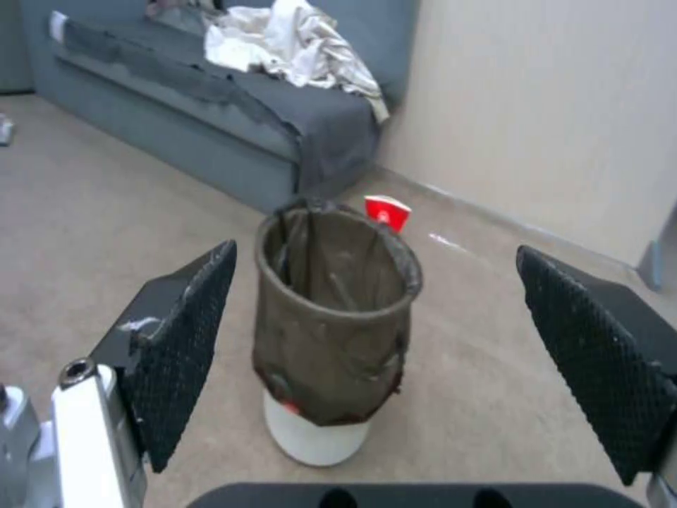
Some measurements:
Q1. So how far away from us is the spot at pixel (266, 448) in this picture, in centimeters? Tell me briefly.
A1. 55.6 cm or so.

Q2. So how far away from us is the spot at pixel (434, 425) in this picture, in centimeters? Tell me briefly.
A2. 64.7 cm or so.

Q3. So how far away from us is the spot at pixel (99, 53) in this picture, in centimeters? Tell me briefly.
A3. 126.0 cm or so.

